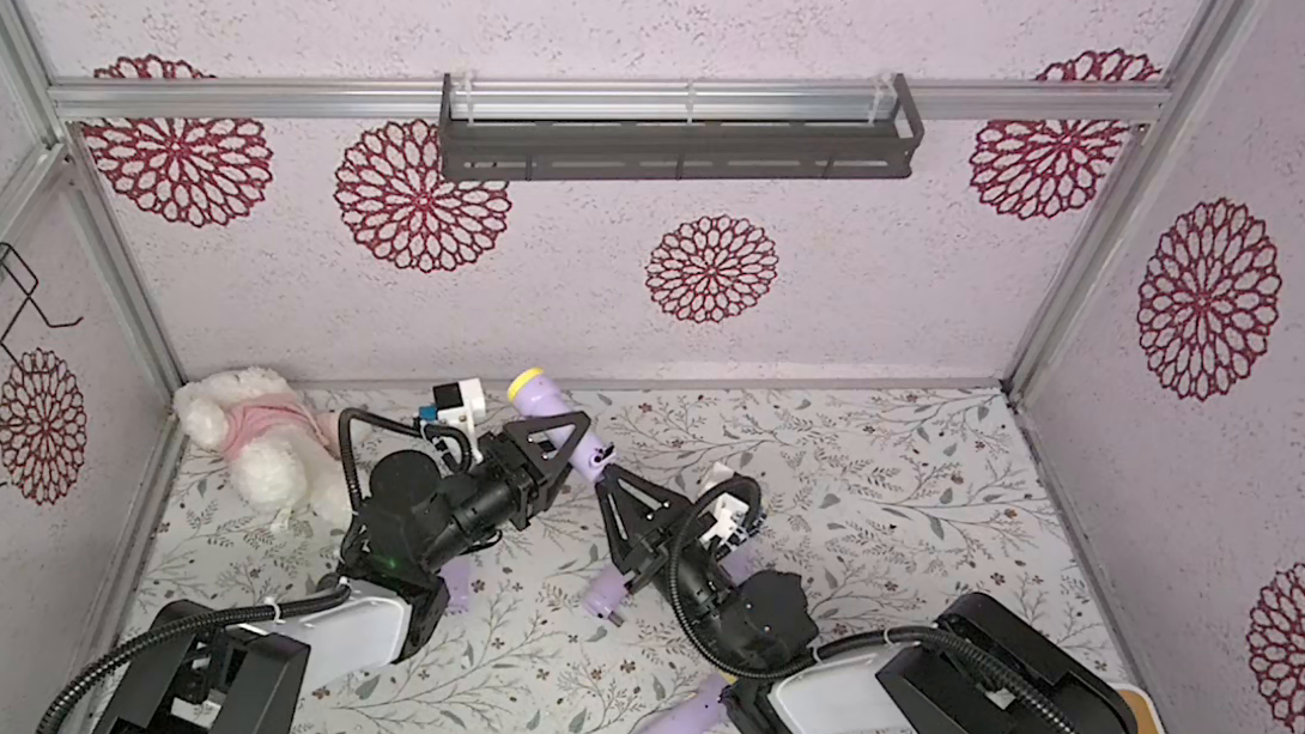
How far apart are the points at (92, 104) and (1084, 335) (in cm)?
121.1
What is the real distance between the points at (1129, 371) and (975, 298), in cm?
20.6
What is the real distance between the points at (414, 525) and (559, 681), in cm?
33.4
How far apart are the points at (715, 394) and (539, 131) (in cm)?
44.7
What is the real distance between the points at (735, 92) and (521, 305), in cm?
38.6
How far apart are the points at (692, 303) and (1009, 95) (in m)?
0.42
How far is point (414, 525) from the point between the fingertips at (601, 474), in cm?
19.8
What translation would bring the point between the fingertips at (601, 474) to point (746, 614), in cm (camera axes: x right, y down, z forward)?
10.7, 10.9, -12.7
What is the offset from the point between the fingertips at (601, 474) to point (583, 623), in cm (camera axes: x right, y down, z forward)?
-1.2, 16.8, 18.3
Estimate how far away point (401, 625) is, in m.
0.69
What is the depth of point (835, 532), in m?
1.08
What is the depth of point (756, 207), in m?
1.07
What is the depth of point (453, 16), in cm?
89.2
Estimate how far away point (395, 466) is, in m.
0.71
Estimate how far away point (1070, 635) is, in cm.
99.5
